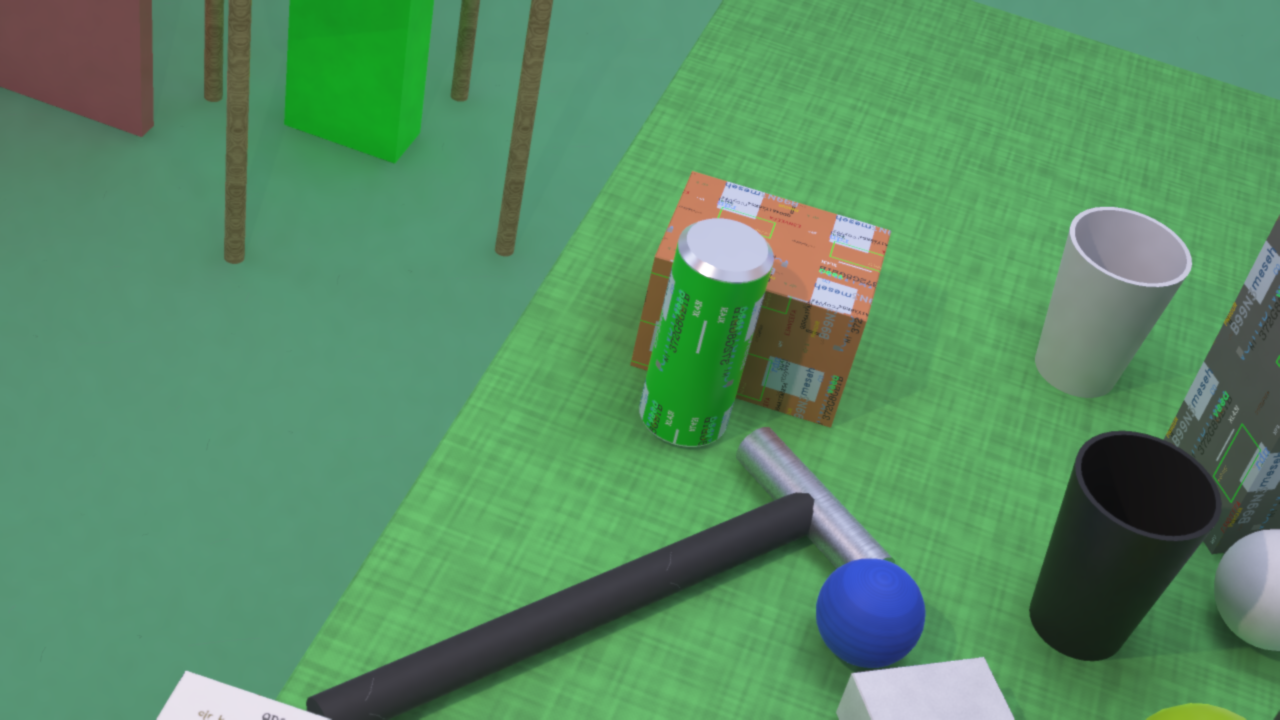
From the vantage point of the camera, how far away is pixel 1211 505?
925mm

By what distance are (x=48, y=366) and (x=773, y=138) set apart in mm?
1294

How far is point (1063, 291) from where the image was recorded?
110.3 cm

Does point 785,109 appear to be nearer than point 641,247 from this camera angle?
No

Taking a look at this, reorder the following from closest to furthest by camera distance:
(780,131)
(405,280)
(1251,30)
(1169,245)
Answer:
1. (1169,245)
2. (780,131)
3. (405,280)
4. (1251,30)

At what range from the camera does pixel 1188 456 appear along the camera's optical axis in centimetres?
94.3

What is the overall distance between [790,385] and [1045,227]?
304mm

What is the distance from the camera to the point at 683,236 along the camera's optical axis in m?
0.975

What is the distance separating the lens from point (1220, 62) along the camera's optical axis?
3.340 metres

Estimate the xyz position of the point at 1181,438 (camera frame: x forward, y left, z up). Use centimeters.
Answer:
(107.3, -32.3, -4.7)

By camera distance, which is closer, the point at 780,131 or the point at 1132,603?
the point at 1132,603

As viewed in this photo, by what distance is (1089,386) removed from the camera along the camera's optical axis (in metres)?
1.131

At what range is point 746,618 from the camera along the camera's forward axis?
958 mm

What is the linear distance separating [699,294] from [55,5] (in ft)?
6.042

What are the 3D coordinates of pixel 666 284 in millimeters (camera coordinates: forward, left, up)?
(1042, -15, 44)

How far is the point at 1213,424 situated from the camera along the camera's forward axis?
1043 mm

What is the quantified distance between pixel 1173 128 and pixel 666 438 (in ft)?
1.908
